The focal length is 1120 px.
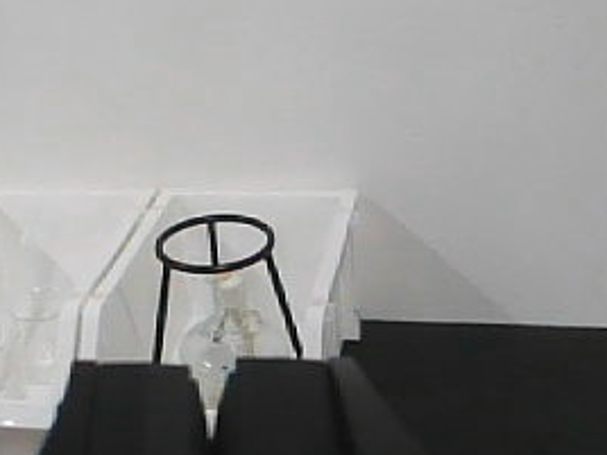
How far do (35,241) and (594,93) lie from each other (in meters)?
0.447

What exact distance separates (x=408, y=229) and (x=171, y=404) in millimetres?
758

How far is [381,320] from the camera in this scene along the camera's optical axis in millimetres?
894

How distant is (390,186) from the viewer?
33.26 inches

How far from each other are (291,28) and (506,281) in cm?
25.2

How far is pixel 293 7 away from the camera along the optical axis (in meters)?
0.795

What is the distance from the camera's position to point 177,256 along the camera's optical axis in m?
0.770

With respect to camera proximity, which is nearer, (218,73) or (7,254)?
(218,73)

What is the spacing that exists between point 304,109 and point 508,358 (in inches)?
9.18

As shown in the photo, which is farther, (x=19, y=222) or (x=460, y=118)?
(x=19, y=222)

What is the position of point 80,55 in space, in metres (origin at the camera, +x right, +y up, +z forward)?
(-0.170, 0.132, 0.837)

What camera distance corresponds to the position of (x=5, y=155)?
2.906 feet

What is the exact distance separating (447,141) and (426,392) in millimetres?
180

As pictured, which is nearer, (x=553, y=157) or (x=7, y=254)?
(x=553, y=157)

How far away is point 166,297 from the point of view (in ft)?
2.413

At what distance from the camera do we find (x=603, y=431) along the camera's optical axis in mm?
750

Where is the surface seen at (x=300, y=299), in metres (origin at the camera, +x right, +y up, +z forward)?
(-0.003, -0.051, 0.791)

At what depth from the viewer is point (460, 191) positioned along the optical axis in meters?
0.838

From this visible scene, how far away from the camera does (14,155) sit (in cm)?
88.4

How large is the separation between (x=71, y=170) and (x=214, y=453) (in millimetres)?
804

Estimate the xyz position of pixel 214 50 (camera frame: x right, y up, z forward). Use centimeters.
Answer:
(-6.6, 13.1, 81.8)
